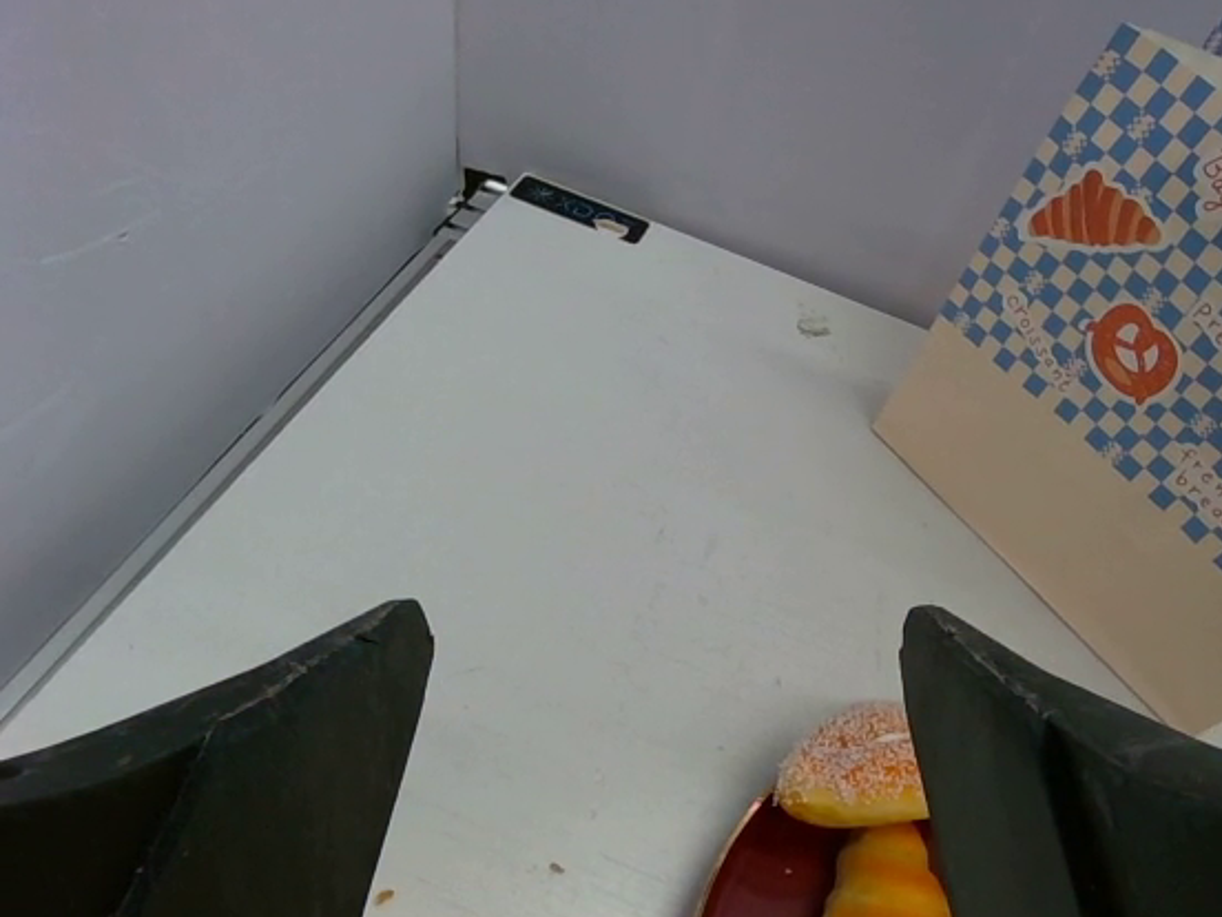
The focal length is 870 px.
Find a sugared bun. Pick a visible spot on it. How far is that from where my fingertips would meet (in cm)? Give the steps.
Where the fingertips would meet: at (660, 625), depth ≈ 14.9 cm
Sugared bun: at (853, 763), depth ≈ 38.0 cm
Forward = object depth − fingertip depth = 38.0 − 14.9 = 23.1 cm
Right of the fingertips ≈ 7.6 cm
Down from the fingertips ≈ 8.6 cm
Distance = √(forward² + right² + down²) = √(23.1² + 7.6² + 8.6²) = 25.8 cm
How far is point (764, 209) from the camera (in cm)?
67.3
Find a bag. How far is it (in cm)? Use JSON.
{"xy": [1198, 408], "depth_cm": 43.1}
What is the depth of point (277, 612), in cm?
44.3
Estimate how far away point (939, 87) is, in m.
0.57
